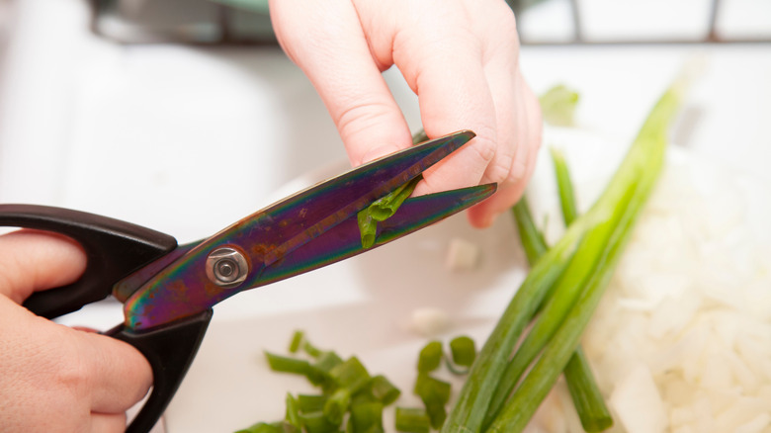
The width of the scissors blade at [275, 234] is 17 millimetres.
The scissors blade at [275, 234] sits 265 millimetres from the camera.
